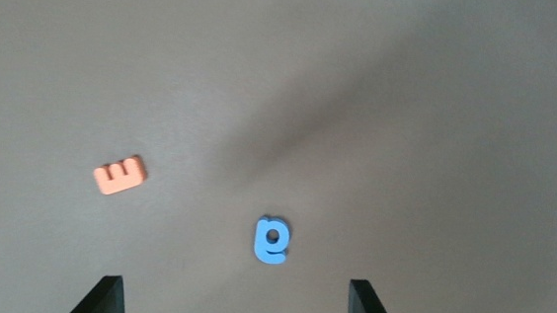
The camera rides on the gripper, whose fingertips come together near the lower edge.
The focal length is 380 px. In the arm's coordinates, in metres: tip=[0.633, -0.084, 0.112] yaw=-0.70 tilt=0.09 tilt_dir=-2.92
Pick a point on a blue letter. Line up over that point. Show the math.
Blue letter: at (273, 241)
Going straight down, the gripper lands at: (255, 213)
Gap right in the image ≈ 0.013 m
Gap up in the image ≈ -0.020 m
Image right, in the arm's axes = (cos(yaw), sin(yaw)) = (cos(-0.70), sin(-0.70)) = (0.765, -0.644)
Image up, in the arm's axes = (-sin(yaw), cos(yaw)) = (0.644, 0.765)
Move = gap right * image right + gap up * image up = 0.013 * (0.765, -0.644) + (-0.020) * (0.644, 0.765) = (-0.003, -0.024) m
Goal = tip + move = (0.633, -0.084) + (-0.003, -0.024) = (0.630, -0.108) m
Distance to move = sqrt((-0.003)^2 + (-0.024)^2) = 0.024 m
Lined up already (within 0.02 m)? 0.024 >= 0.02, so no
